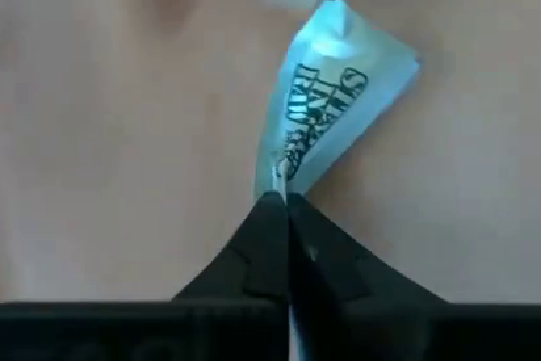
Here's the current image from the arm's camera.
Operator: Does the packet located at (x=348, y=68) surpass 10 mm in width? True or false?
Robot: True
